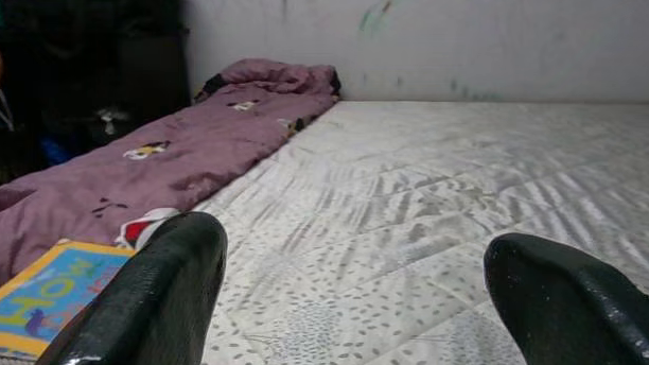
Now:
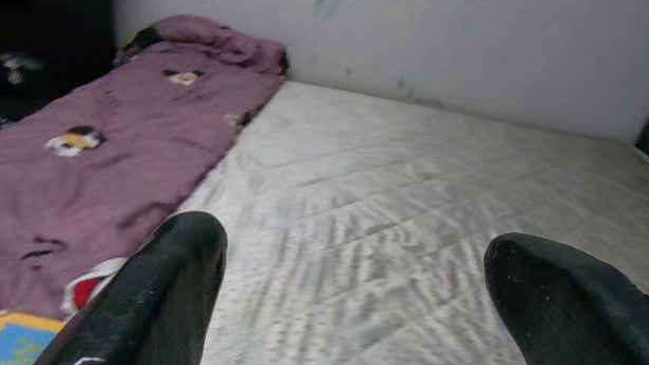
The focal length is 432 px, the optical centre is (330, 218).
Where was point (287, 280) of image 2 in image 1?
[332, 219]
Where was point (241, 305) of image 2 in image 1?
[283, 238]
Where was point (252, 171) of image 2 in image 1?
[303, 157]
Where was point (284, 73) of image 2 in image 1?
[337, 93]
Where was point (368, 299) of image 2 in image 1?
[417, 228]
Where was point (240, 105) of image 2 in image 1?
[293, 114]
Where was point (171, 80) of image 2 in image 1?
[232, 107]
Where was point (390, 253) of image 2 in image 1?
[443, 196]
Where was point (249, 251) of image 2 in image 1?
[296, 204]
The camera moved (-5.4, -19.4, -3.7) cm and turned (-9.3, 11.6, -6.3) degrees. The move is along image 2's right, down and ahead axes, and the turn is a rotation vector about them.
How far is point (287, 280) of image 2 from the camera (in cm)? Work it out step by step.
In image 1: (332, 219)
Lens distortion: small
With the camera's turn undone = (332, 219) rotated by (9.3, -11.6, 6.3) degrees = (247, 143)
Shift in y = 143 - 280 = -137 px
Pixels from centre = 143 - 218 = -75 px
Depth = (focal length * move down - pixels from centre * move ahead) / shift = (432 * (-19.4) - (-75) * (-3.7)) / (-137) = (-8380.8 - 277.5) / (-137) = -8658.3 / (-137) = 63.2 cm
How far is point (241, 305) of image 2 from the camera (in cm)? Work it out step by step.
In image 1: (283, 238)
Lens distortion: small
With the camera's turn undone = (283, 238) rotated by (9.3, -11.6, 6.3) degrees = (192, 156)
Shift in y = 156 - 305 = -149 px
Pixels from centre = 156 - 218 = -62 px
Depth = (focal length * move down - pixels from centre * move ahead) / shift = (432 * (-19.4) - (-62) * (-3.7)) / (-149) = (-8380.8 - 229.4) / (-149) = -8610.2 / (-149) = 57.8 cm
